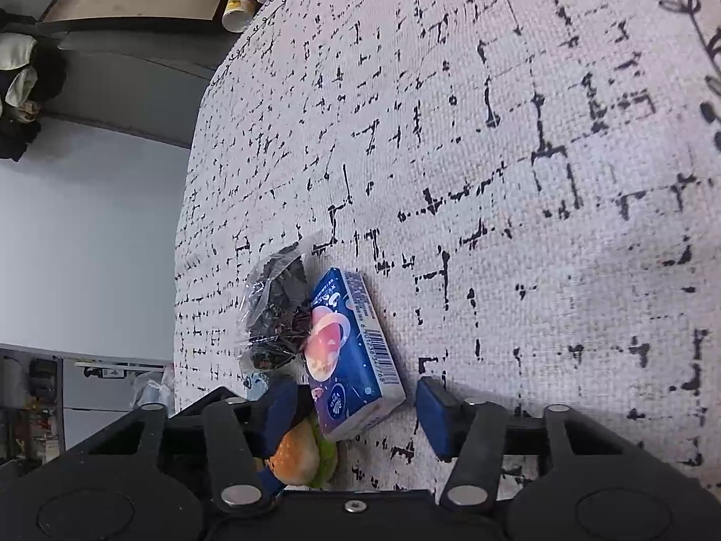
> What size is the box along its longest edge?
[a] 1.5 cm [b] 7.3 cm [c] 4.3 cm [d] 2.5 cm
b
